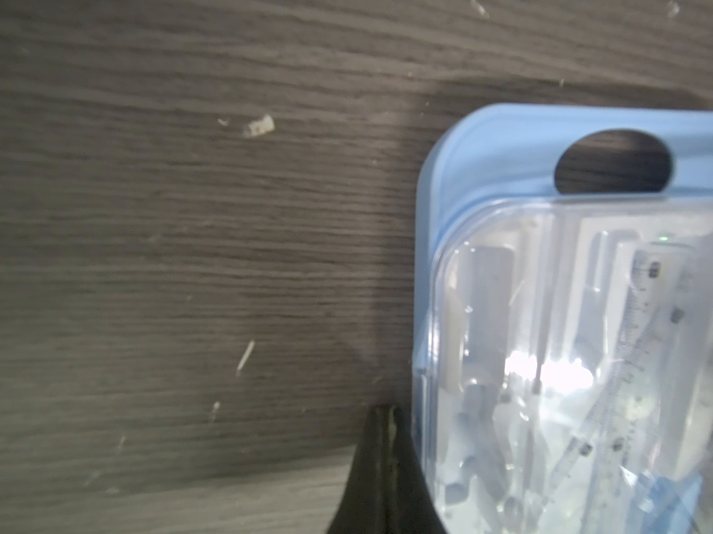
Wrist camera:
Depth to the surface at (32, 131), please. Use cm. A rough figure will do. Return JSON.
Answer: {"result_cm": 7}
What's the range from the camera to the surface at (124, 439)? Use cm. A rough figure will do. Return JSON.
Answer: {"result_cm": 9}
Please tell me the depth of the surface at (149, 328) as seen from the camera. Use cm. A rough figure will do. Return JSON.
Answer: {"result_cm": 8}
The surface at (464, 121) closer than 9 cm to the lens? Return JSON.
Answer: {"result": true}
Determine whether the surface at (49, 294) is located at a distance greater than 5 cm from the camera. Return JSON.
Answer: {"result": true}
